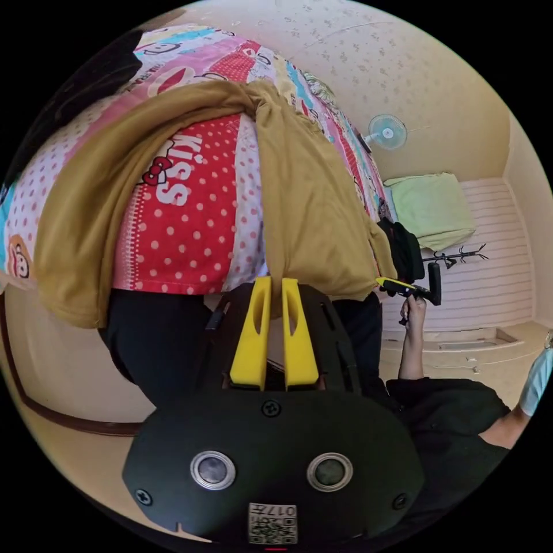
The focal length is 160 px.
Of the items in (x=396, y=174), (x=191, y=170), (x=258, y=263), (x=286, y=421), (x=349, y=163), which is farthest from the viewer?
(x=396, y=174)

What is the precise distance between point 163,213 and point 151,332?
0.11 m

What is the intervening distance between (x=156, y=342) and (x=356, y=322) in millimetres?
522

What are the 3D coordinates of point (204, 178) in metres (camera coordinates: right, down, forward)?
(-0.078, -0.109, 0.140)

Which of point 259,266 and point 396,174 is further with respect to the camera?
point 396,174

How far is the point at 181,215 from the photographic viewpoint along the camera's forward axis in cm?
13.0

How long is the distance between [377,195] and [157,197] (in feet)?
3.58

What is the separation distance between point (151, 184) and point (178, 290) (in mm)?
109

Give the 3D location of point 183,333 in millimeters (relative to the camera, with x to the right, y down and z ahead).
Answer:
(-99, 53, 147)

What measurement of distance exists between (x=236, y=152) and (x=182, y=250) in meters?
0.15

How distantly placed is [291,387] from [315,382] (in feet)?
0.03

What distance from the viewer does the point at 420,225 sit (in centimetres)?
141.0

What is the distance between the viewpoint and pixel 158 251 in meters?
0.12

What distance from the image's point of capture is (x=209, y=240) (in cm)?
15.3

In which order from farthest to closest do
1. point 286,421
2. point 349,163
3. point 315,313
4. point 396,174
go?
point 396,174 > point 349,163 > point 315,313 > point 286,421

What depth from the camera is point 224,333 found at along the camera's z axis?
7.8 centimetres

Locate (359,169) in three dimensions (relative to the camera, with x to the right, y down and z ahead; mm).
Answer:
(403, -564, 638)

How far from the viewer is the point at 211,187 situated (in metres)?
0.15

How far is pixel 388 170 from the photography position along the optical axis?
4.759 ft

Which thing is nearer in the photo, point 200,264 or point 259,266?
point 200,264

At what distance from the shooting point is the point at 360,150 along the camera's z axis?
84.4 cm

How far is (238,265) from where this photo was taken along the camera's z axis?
0.604ft

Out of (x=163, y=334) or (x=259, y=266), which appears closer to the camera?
(x=163, y=334)
